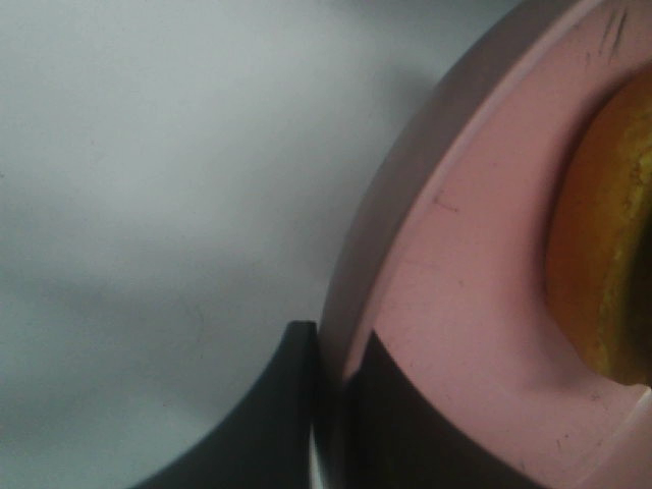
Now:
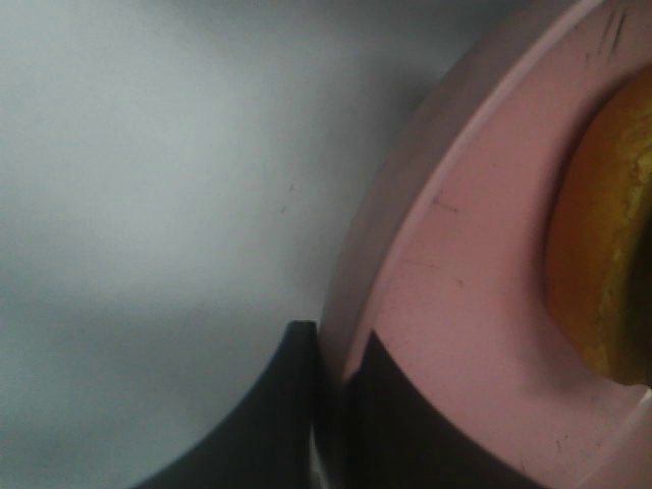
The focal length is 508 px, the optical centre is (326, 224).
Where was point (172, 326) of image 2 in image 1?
[330, 253]
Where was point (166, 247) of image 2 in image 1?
[327, 190]
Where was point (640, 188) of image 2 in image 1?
moved
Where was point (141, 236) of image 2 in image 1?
[311, 182]
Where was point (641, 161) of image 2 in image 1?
moved
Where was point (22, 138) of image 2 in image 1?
[239, 107]
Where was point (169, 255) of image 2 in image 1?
[329, 196]
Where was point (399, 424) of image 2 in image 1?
on the gripper
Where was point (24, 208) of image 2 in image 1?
[239, 161]
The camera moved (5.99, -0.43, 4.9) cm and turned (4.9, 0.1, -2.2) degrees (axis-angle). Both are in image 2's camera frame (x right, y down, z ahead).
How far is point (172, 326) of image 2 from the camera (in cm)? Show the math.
In image 1: (330, 253)
Lens distortion: small
With the camera's turn undone = (330, 253) rotated by (-4.9, -0.1, 2.2) degrees = (327, 297)
Shift in x = 327 - 172 = 155 px
Pixels from centre = 327 - 326 = 1 px
Depth = (focal length * move right - pixels from centre * move ahead) / shift = (508 * 5.99 - 1 * 4.9) / 155 = (3042.92 - 4.9) / 155 = 3038.02 / 155 = 19.6 cm
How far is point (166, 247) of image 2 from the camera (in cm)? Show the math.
In image 1: (327, 190)
Lens distortion: small
With the camera's turn undone = (327, 190) rotated by (-4.9, -0.1, 2.2) degrees = (327, 234)
Shift in x = 327 - 166 = 161 px
Pixels from centre = 327 - 326 = 1 px
Depth = (focal length * move right - pixels from centre * move ahead) / shift = (508 * 5.99 - 1 * 4.9) / 161 = (3042.92 - 4.9) / 161 = 3038.02 / 161 = 18.9 cm
